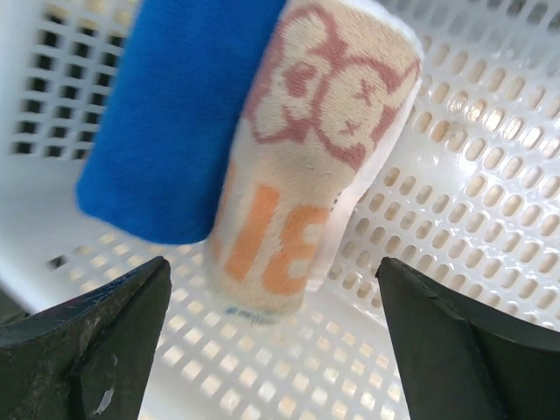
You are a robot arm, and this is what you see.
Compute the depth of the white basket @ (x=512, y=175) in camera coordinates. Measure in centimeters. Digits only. 18.1
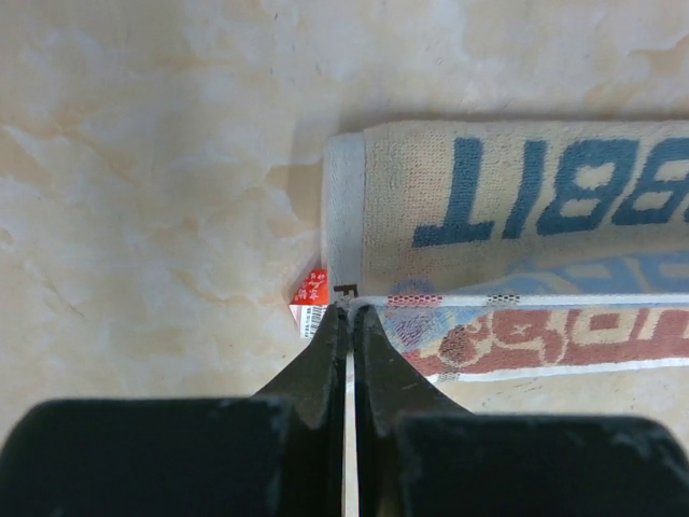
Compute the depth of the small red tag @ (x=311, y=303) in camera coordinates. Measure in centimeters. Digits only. 20.4
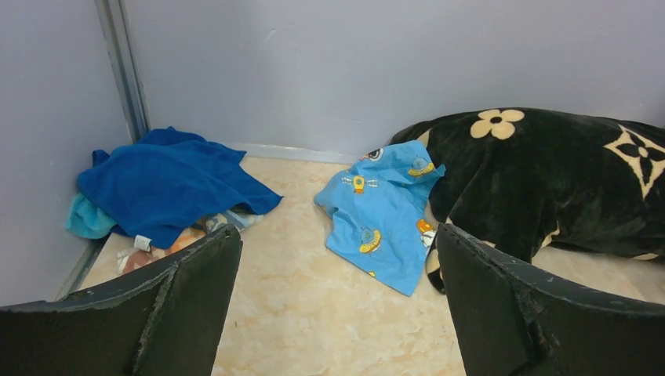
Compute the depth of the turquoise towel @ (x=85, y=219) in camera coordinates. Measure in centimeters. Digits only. 50.4
